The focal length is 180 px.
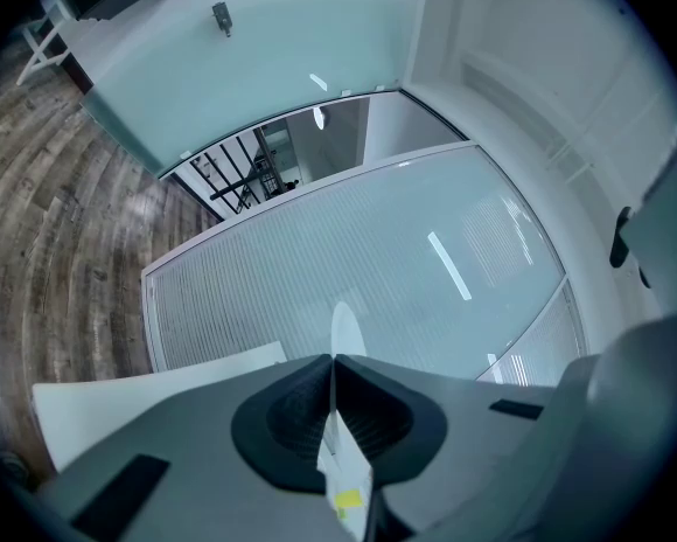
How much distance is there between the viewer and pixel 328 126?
231.0 centimetres

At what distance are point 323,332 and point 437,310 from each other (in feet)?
1.489

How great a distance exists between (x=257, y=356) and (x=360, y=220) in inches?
25.14

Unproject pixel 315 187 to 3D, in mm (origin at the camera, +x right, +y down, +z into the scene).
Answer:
(-107, -399, 781)

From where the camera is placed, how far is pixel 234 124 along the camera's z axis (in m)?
0.948

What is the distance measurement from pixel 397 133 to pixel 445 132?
2.002 feet

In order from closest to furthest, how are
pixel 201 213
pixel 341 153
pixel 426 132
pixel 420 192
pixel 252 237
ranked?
pixel 252 237
pixel 420 192
pixel 426 132
pixel 201 213
pixel 341 153

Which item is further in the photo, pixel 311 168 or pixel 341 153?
pixel 311 168

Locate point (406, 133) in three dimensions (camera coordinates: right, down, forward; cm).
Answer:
(68.6, -133.1, 138.7)

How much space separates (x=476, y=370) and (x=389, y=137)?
216.8cm

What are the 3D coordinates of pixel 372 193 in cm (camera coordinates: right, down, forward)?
(16.7, -37.0, 78.8)

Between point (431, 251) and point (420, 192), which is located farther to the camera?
point (420, 192)

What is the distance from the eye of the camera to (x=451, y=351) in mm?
615

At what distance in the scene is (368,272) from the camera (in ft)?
2.256

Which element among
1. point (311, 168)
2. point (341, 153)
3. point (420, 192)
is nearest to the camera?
point (420, 192)

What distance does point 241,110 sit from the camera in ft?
2.871

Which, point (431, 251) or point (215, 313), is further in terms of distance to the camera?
point (431, 251)

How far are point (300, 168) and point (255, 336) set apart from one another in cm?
403.3

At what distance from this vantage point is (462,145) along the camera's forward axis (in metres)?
0.939

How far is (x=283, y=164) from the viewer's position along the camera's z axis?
3645mm

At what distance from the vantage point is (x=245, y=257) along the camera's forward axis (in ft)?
2.260

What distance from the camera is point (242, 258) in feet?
2.253

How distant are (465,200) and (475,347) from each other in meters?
0.737
